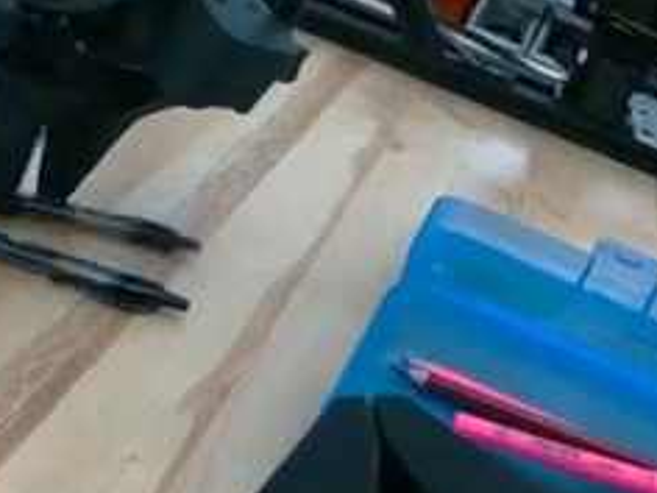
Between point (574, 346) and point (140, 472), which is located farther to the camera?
point (574, 346)

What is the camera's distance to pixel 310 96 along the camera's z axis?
0.605m

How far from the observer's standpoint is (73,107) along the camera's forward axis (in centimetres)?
36.9

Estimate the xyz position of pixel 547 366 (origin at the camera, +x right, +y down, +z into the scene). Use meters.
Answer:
(0.088, 0.049, 0.372)

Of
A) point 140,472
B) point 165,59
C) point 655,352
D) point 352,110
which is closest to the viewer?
point 140,472

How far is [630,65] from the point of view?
692 millimetres

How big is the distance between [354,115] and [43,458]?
1.233 feet

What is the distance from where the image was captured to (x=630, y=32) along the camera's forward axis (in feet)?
2.229

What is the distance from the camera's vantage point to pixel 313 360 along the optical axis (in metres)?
0.364

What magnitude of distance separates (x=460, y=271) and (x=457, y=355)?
99mm

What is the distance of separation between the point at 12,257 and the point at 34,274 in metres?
0.011

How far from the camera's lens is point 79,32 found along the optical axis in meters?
0.346

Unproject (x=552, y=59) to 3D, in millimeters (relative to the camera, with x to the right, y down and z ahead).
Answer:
(180, -150, 752)

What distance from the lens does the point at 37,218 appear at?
1.261 ft

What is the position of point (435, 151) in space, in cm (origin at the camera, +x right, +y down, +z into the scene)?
(6.8, -6.1, 59.7)

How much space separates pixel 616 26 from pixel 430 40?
0.135 metres

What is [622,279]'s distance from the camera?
48.5 cm

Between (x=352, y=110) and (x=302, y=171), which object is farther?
(x=352, y=110)

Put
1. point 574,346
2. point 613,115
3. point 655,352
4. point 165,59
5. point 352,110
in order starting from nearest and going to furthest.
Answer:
point 165,59 → point 574,346 → point 655,352 → point 352,110 → point 613,115

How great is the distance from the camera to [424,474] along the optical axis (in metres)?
0.081

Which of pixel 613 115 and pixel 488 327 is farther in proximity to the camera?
pixel 613 115

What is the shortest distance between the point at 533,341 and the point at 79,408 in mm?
181

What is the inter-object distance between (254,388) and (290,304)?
0.063 metres
